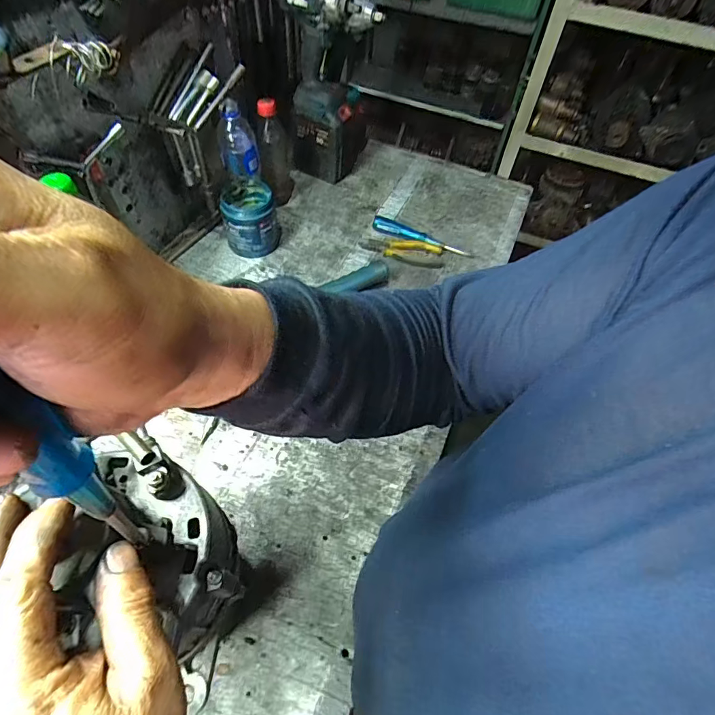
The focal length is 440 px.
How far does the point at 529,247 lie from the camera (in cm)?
148.0

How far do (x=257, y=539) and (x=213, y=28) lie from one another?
72.2cm

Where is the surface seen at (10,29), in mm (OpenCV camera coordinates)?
(-353, -334, 444)

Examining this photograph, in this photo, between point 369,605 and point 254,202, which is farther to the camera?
point 254,202

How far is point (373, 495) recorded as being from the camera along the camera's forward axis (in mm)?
561

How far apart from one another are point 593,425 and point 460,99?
161.4cm

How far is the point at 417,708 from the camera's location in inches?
10.36

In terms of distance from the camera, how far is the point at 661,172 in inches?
46.50

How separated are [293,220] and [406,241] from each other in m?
0.223

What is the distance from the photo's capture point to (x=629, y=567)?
187mm

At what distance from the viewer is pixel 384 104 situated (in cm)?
154.9

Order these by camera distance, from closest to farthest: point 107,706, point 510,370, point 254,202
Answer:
point 107,706, point 510,370, point 254,202

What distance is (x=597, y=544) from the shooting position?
20.0 centimetres

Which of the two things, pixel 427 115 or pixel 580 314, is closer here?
pixel 580 314

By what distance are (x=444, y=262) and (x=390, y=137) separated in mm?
1087

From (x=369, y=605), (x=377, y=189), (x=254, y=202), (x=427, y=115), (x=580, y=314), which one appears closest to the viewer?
(x=580, y=314)

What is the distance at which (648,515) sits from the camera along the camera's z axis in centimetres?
18.6

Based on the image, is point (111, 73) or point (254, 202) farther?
point (254, 202)

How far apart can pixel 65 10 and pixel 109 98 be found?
0.336 ft

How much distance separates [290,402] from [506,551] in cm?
14.4

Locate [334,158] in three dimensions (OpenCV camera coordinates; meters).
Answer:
(-0.046, -0.406, 0.889)

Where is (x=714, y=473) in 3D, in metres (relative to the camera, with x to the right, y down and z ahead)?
(0.139, 0.045, 0.170)

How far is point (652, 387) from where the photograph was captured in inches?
7.79
